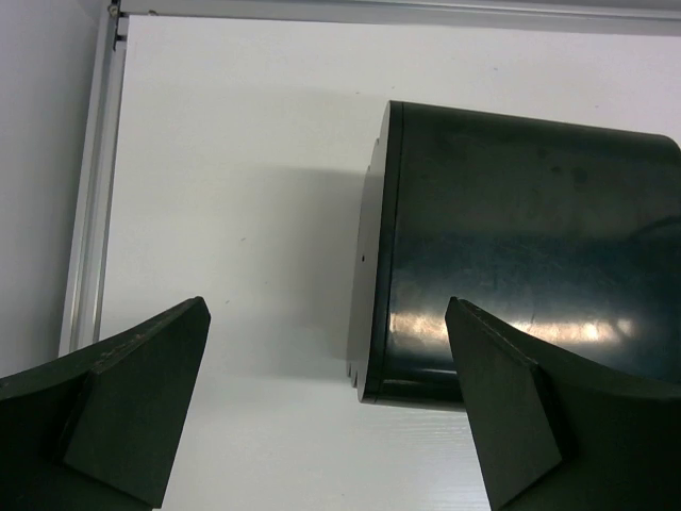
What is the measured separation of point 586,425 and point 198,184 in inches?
16.38

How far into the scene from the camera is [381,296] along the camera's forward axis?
23.5 cm

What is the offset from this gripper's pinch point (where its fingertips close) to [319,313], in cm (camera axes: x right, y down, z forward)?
(-1.8, 3.8, 26.0)

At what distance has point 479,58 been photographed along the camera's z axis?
46.5cm

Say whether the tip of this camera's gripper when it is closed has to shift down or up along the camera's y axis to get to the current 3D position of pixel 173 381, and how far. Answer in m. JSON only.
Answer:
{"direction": "down", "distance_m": 0.018}

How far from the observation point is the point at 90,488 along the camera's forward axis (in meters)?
0.082

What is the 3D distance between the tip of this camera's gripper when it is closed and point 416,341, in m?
0.099

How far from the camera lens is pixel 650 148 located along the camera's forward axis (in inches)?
10.26

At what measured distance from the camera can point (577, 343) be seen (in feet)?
0.777

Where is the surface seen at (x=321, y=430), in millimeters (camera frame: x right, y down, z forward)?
(-21, 165, 392)

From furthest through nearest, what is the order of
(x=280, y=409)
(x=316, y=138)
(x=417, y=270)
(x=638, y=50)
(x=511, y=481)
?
(x=638, y=50)
(x=316, y=138)
(x=280, y=409)
(x=417, y=270)
(x=511, y=481)

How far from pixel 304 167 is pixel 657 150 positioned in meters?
0.295

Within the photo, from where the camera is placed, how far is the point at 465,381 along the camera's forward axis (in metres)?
0.131

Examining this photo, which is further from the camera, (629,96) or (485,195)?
(629,96)

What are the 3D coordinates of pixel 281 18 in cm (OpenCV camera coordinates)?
(-7.0, -26.4, 46.1)

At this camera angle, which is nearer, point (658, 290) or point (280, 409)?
point (658, 290)

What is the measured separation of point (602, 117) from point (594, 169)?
26.7 centimetres

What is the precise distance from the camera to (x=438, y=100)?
454 millimetres

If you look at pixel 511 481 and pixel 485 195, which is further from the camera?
pixel 485 195

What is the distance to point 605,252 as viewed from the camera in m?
0.246

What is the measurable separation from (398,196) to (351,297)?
0.188 meters

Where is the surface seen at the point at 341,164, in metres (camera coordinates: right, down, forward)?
(-0.004, -0.095, 0.436)

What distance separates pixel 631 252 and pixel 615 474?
0.229m

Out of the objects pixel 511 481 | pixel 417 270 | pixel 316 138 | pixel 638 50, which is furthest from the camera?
pixel 638 50

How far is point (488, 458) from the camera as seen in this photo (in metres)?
0.111

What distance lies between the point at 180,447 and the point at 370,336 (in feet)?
0.855

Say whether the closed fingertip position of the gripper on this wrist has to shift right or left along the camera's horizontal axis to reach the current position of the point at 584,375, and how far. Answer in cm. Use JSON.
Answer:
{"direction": "right", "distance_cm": 5.3}
